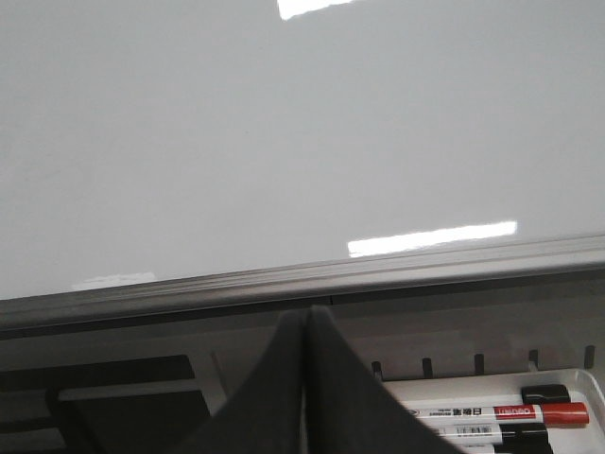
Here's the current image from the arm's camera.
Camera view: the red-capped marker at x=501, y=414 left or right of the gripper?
For alignment with the red-capped marker at x=501, y=414, the direction of travel is right.
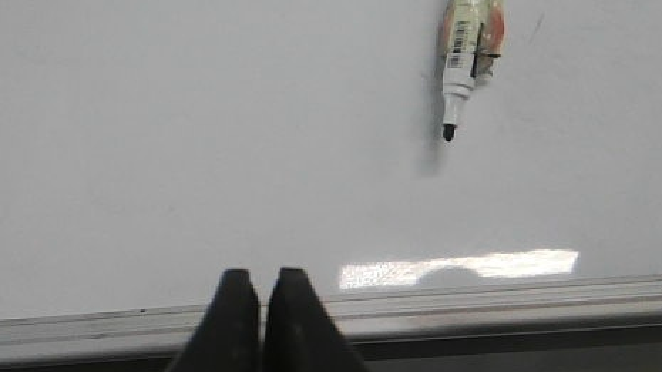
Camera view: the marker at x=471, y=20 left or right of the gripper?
For alignment with the marker at x=471, y=20, the direction of travel is right.
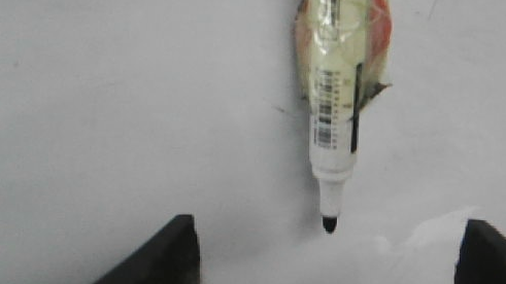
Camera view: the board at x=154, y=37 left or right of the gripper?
For alignment with the board at x=154, y=37, the direction of travel is left.
